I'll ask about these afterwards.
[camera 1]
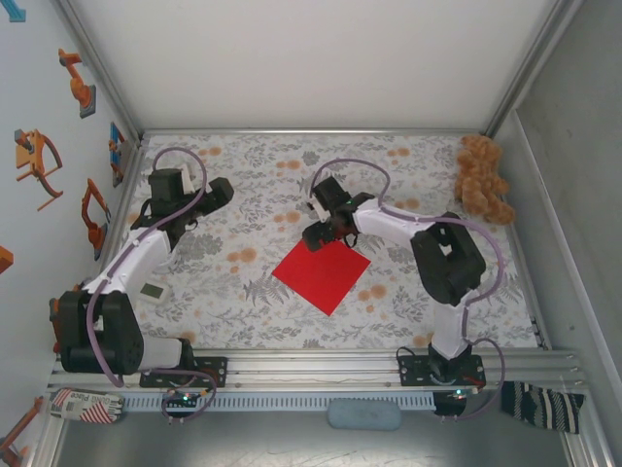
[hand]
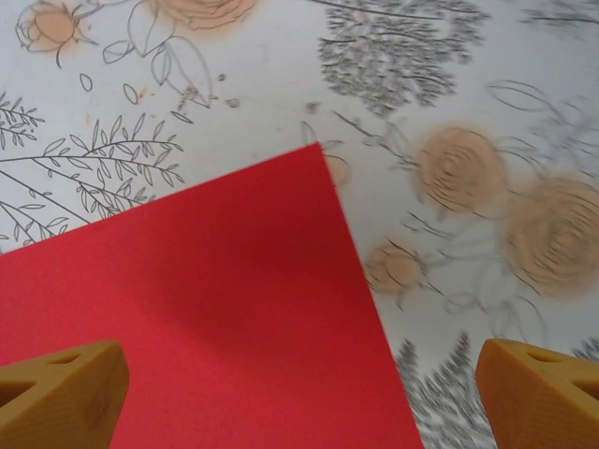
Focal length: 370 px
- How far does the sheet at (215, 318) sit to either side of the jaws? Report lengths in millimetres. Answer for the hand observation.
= 30 to the left
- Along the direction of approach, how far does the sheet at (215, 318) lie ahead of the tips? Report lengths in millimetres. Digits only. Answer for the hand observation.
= 30
